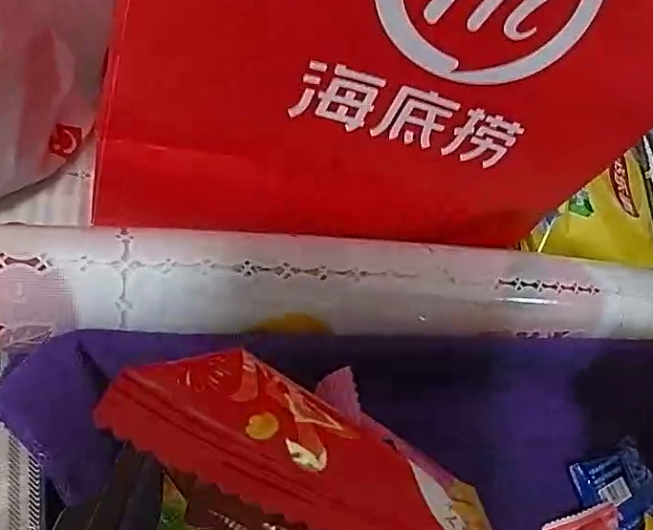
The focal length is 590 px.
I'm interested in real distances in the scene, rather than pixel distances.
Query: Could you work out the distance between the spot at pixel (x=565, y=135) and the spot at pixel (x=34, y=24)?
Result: About 22.4 centimeters.
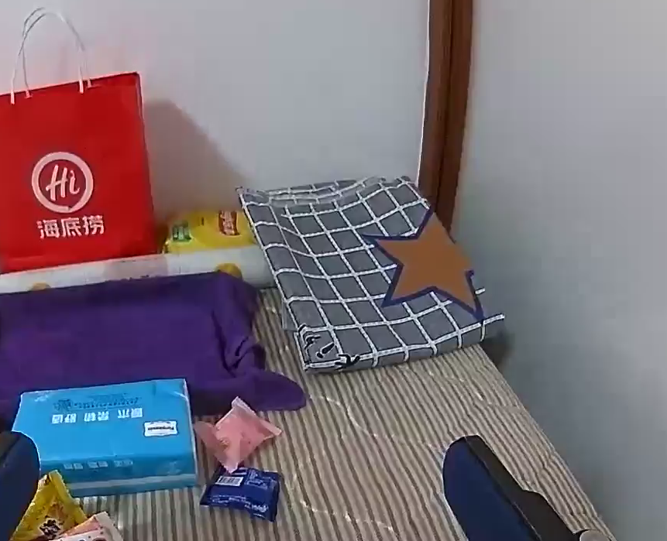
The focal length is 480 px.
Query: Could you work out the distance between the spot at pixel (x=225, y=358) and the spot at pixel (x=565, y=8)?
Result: About 58.6 centimeters.
